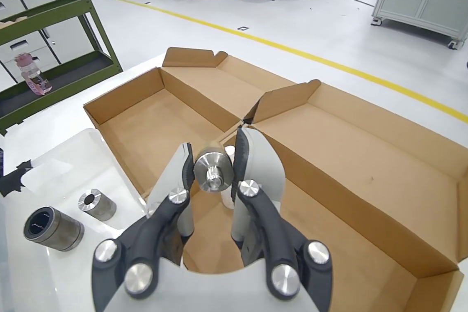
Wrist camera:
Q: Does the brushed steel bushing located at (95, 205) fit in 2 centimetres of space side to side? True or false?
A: False
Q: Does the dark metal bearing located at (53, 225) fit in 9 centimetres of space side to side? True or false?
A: True
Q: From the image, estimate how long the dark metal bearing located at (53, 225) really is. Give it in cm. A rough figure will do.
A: 8 centimetres
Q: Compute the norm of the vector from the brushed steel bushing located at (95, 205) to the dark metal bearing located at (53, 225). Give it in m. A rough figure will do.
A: 0.06 metres
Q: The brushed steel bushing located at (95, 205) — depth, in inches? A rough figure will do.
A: 12 inches
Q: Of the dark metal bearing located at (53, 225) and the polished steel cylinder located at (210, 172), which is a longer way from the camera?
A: The dark metal bearing
